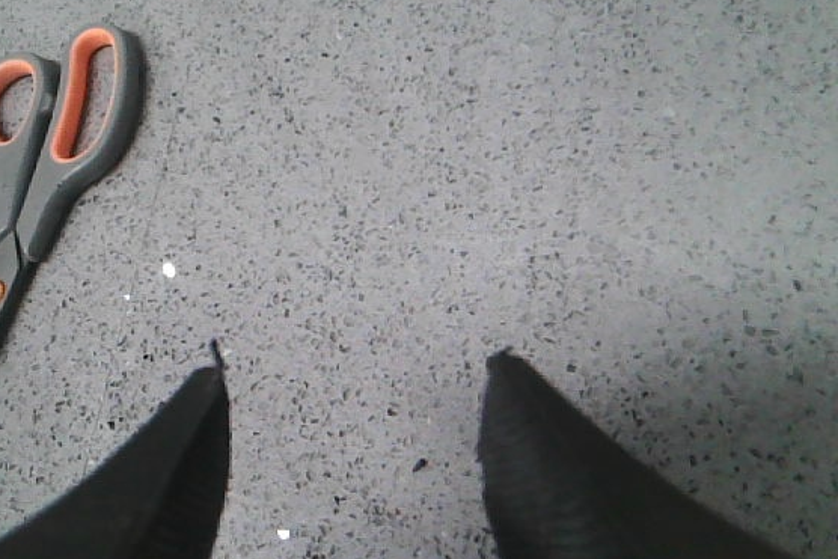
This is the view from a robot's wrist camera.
> If we only count the gripper's forward direction, how far is the scissors handle located at (65, 171) from the fingertips? Use millimeters.
179 mm.
> Is the scissors handle located at (65, 171) right of the gripper or left of it?
Left.
